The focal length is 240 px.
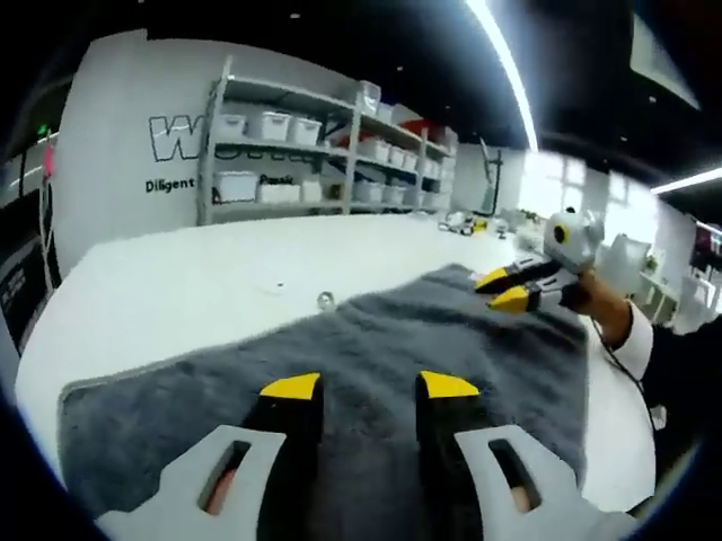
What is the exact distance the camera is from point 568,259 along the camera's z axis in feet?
0.79

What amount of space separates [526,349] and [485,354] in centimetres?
6.9

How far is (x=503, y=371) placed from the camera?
207 mm

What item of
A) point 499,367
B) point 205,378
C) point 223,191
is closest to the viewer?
point 205,378

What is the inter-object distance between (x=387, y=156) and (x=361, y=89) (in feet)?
3.66

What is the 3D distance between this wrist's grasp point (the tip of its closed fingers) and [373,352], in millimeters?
113

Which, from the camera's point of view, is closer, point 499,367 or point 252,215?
point 499,367

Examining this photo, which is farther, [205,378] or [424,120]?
[424,120]

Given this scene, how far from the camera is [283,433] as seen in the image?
68 mm

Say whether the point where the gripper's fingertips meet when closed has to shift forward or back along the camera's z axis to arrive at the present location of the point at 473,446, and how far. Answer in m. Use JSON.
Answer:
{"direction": "back", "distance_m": 0.066}

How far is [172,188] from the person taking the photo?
189.2cm

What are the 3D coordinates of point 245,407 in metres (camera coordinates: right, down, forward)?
(-0.089, 0.102, 0.140)

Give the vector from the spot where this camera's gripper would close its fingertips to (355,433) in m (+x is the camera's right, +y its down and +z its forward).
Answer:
(-0.004, 0.063, 0.014)

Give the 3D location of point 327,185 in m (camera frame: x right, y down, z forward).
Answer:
(-0.586, -1.328, 3.566)

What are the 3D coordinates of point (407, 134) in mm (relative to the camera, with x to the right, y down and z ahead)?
(662, -2100, 3251)

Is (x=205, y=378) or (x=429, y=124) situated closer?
(x=205, y=378)

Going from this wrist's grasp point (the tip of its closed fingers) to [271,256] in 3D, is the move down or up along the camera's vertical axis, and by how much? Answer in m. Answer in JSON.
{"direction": "up", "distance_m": 0.080}

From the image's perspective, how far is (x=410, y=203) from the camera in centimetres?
424.6

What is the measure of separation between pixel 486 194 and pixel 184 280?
2.31m

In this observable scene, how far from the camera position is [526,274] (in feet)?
0.93

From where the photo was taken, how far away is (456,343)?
25.7cm

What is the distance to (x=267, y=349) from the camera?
21.0 cm

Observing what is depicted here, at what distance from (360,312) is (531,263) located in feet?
0.85

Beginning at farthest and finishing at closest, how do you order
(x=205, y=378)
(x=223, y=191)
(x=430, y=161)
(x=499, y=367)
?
(x=430, y=161)
(x=223, y=191)
(x=499, y=367)
(x=205, y=378)

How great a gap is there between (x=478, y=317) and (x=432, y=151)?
4.65 m

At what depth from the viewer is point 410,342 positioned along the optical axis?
254 millimetres

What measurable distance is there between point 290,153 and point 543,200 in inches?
218.51
